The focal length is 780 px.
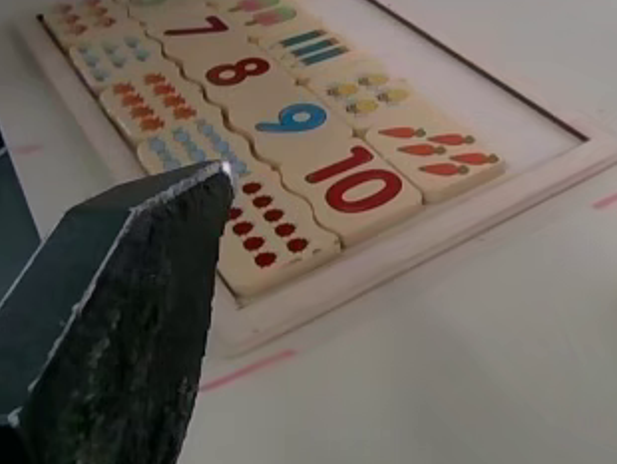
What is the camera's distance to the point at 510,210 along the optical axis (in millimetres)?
203

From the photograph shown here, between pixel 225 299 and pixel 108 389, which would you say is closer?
pixel 108 389

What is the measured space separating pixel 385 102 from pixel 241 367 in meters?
0.103

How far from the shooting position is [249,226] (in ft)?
0.664

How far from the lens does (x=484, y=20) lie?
28.5cm

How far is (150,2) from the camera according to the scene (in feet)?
1.014

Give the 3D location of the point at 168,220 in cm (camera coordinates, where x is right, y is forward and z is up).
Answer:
(-1.4, 8.4, 0.1)

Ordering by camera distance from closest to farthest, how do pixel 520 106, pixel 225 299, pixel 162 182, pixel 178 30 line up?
pixel 162 182
pixel 225 299
pixel 520 106
pixel 178 30

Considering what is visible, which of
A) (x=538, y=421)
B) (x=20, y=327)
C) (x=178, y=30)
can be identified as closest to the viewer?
(x=20, y=327)

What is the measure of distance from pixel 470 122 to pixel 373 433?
0.110 m

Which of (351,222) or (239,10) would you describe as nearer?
(351,222)

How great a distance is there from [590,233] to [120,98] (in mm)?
151

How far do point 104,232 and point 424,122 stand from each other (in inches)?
6.60

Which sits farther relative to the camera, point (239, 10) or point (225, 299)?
point (239, 10)

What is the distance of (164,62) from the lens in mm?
269

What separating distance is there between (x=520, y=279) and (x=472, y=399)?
36 mm

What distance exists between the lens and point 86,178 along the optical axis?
22.9 centimetres

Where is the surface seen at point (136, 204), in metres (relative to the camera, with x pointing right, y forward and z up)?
(-0.017, 0.080, 0.003)

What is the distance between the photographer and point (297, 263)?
191 mm

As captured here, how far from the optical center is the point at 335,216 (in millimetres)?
202

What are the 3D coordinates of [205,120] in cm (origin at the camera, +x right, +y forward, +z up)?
(-3.1, 24.0, 3.4)

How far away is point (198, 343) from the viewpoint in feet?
0.304
